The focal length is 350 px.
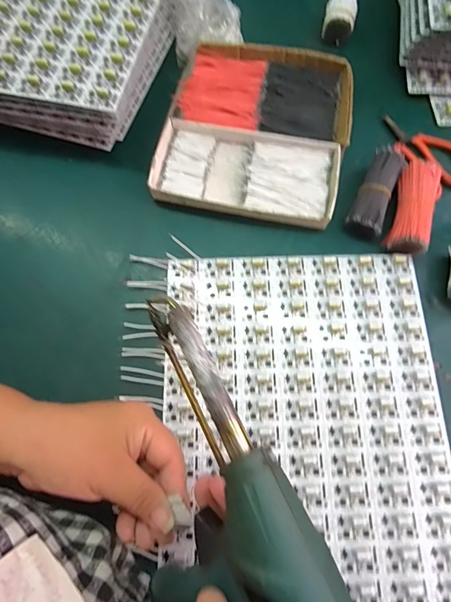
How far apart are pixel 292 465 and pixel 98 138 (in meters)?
0.376

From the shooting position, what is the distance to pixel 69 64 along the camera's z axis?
33.9 centimetres

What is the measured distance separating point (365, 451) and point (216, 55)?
0.443m

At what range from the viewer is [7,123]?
0.386 m

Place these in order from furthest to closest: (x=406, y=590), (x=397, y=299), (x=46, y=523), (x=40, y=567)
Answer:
1. (x=397, y=299)
2. (x=406, y=590)
3. (x=46, y=523)
4. (x=40, y=567)

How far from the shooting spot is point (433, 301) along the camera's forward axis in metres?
0.331

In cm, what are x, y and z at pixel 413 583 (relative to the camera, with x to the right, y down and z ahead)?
(14.1, 21.2, 26.0)

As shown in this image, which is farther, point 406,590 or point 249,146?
point 249,146

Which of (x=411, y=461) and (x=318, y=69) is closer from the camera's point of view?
(x=411, y=461)

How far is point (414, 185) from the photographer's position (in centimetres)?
33.1

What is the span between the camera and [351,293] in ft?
1.094

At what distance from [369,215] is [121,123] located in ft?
0.942

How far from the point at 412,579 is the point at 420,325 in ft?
0.659

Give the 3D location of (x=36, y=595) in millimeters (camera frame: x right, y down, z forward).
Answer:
(-96, 149, 176)

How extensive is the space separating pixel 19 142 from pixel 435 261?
0.467 meters

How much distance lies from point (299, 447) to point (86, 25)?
45.9cm

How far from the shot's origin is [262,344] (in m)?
0.320

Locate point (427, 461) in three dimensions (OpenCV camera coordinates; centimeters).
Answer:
(16.9, 13.4, 28.9)

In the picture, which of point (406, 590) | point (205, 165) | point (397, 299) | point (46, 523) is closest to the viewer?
point (46, 523)

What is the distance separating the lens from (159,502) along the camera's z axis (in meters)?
0.215

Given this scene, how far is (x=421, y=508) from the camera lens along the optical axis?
27.9 cm

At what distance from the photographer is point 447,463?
290mm

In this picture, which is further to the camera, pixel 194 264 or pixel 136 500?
pixel 194 264
